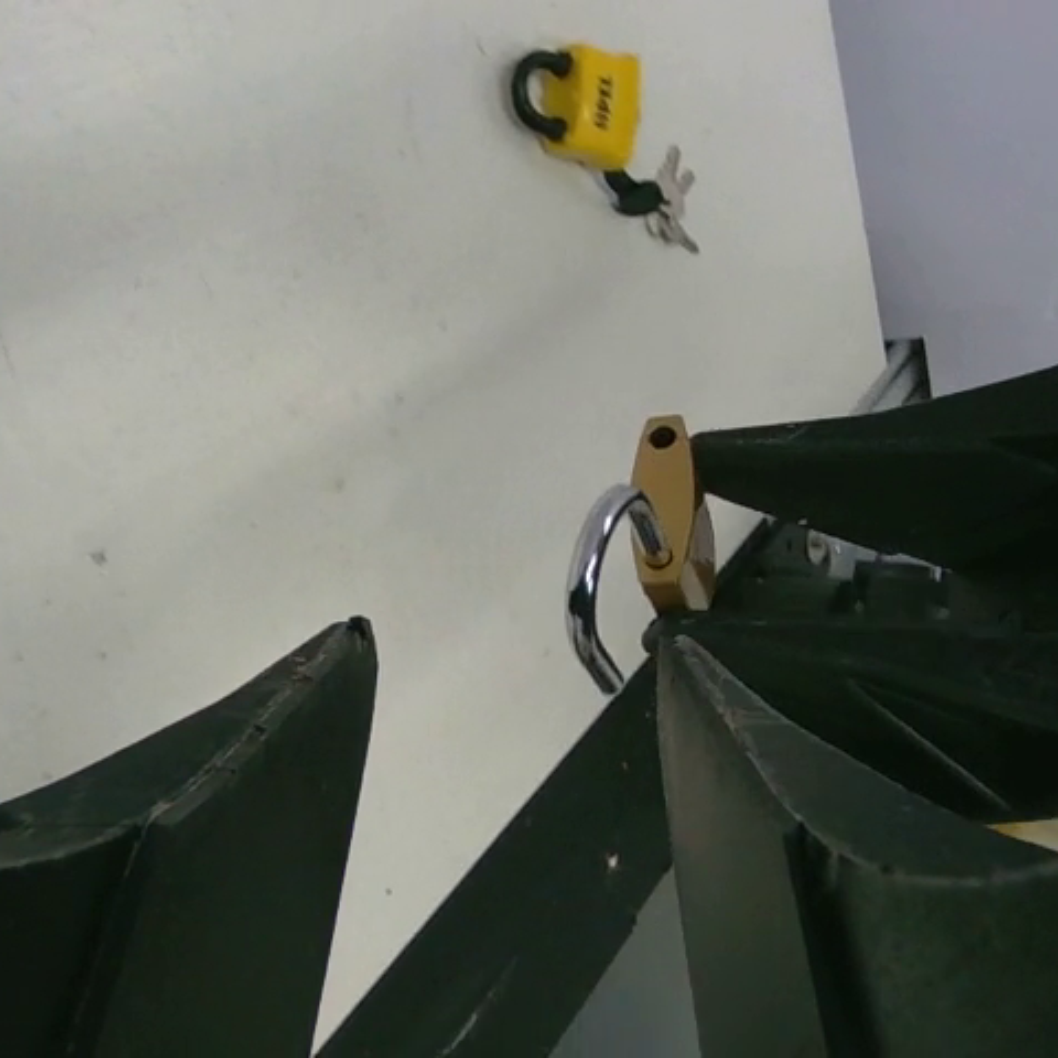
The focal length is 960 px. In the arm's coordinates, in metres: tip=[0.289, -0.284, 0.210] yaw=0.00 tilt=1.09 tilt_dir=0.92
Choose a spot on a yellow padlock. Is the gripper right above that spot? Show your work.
Yellow padlock: pixel (585, 106)
Going straight down, the gripper lands at: (17, 549)
Error right in the picture ≈ 0.224 m
Error up in the picture ≈ 0.176 m
Picture right, in the arm's axes = (cos(yaw), sin(yaw)) = (cos(0.00), sin(0.00)) = (1.000, 0.000)
Picture up, in the arm's axes = (-sin(yaw), cos(yaw)) = (0.000, 1.000)
Move = error right * picture right + error up * picture up = 0.224 * (1.000, 0.000) + 0.176 * (0.000, 1.000) = (0.224, 0.176) m
New position = tip + move = (0.289, -0.284) + (0.224, 0.176) = (0.513, -0.108) m
Length of the move = sqrt(0.224^2 + 0.176^2) = 0.285 m
Lined up (within 0.02 m)? 0.285 >= 0.02, so no
